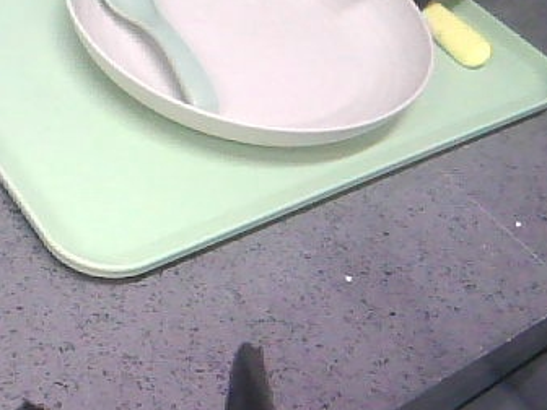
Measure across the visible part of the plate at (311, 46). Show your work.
Real size ≈ 21.7 cm
Opposite edges: (78, 37), (430, 37)
Size in pixels = 430 − 78 = 352 px
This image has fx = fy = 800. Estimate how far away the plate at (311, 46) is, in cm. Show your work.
Depth = focal length × real size / size in pixels = 800 × 21.7 / 352 = 49.3 cm
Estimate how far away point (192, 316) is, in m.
0.365
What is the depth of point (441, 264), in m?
0.412
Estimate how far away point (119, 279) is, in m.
0.371
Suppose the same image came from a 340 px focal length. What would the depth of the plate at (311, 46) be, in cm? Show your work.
Depth = focal length × real size / size in pixels = 340 × 21.7 / 352 = 21.0 cm
